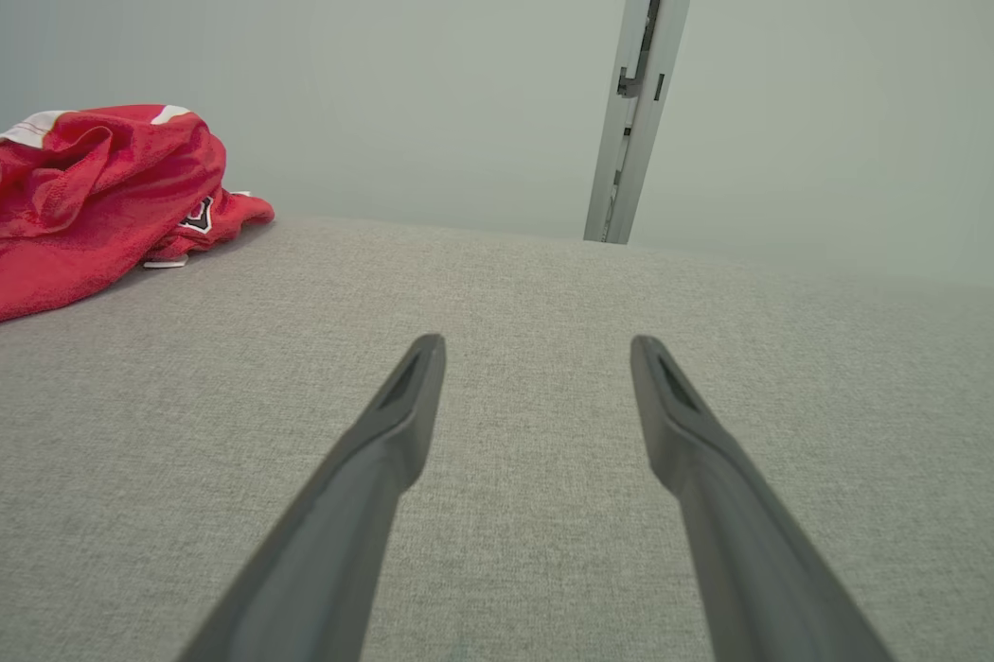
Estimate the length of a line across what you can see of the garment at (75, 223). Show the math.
Real size ~ 12.5 cm
Opposite edges: (38, 112), (99, 293)
Size in pixels = sqrt((99 - 38)**2 + (293 - 112)**2) = 191 px
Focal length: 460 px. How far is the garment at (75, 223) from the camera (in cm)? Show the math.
Distance = focal length * real size / size in pixels = 460 * 12.5 / 191 = 30.1 cm
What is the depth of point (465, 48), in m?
0.604
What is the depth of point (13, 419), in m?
0.211
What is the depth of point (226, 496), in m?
0.192
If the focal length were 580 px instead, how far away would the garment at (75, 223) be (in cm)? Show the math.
Distance = focal length * real size / size in pixels = 580 * 12.5 / 191 = 38.0 cm
